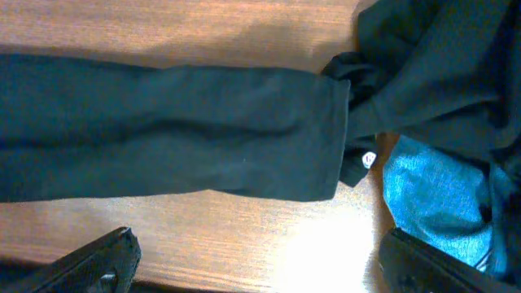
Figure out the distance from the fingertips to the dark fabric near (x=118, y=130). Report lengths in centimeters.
Around 24.1 cm.
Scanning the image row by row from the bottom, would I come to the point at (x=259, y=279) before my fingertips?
Yes.
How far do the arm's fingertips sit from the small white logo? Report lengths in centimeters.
Around 21.9 cm.
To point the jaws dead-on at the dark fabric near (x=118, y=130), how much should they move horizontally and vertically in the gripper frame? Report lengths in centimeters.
14.9 cm to the left / 3.0 cm down.
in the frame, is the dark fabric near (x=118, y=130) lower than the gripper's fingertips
No.
